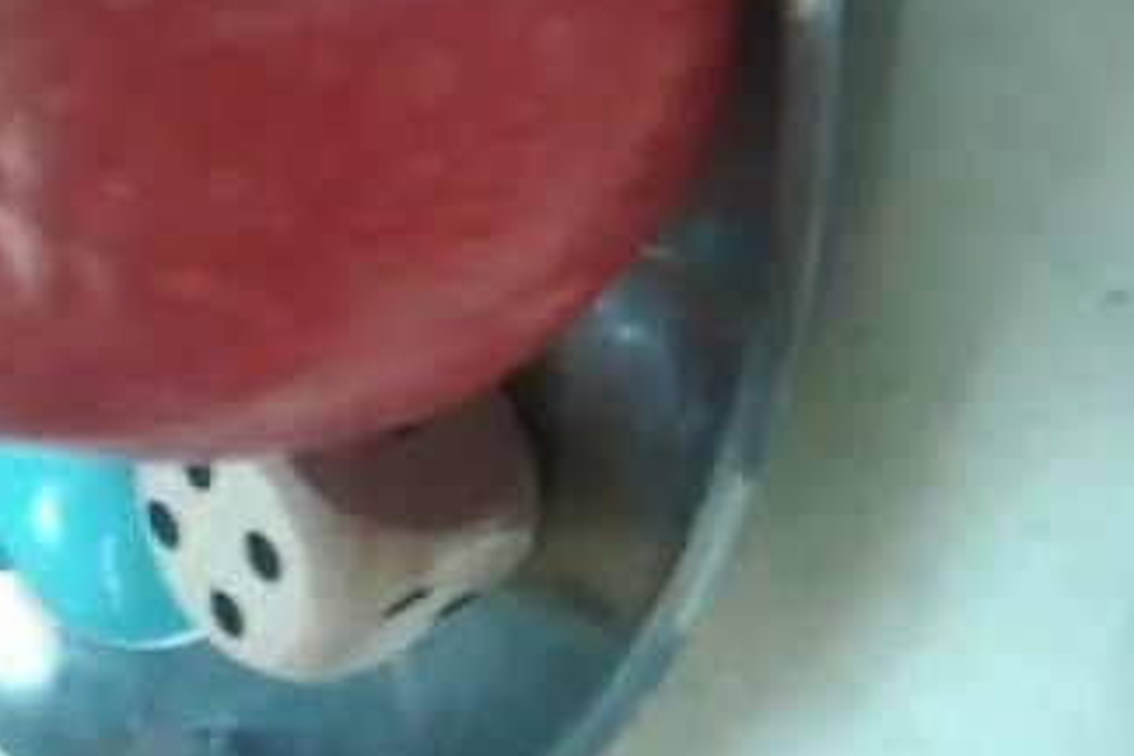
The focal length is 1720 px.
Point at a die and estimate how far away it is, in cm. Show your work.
Position in the image: (316, 565)
Opposite edges: (168, 587), (532, 512)
Span in the image = √((532 - 168)² + (587 - 512)²) = 372 px
True span ≈ 3.8 cm
Distance from the camera = focal length × true span / span in the image = 1720 × 3.8 / 372 = 17.6 cm
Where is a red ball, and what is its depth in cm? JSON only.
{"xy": [201, 106], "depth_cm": 9.9}
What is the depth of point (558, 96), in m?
0.11
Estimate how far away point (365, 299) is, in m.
0.11
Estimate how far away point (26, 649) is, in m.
0.25
